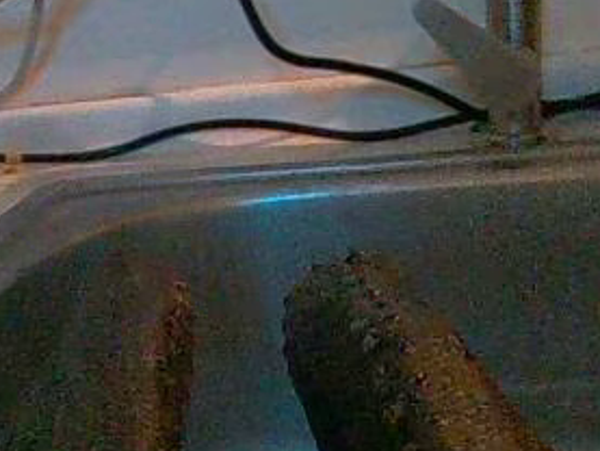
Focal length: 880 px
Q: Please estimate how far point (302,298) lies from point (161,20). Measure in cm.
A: Roughly 43.0 cm
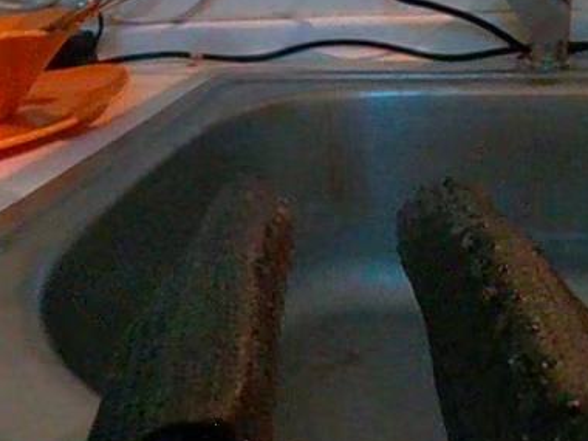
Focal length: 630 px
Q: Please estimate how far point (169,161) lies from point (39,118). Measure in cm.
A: Roughly 10.7 cm
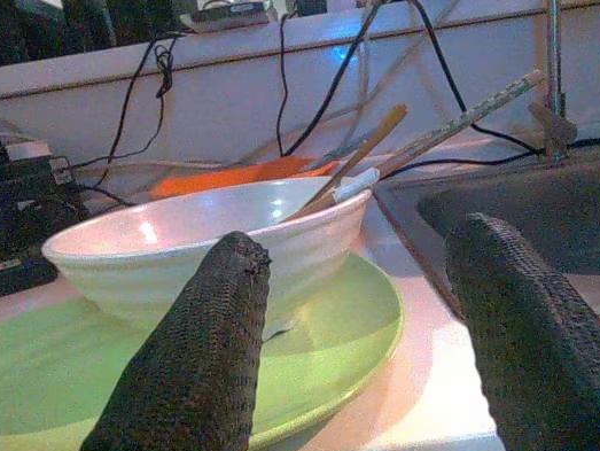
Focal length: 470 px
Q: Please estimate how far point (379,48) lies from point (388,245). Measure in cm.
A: Roughly 34.4 cm
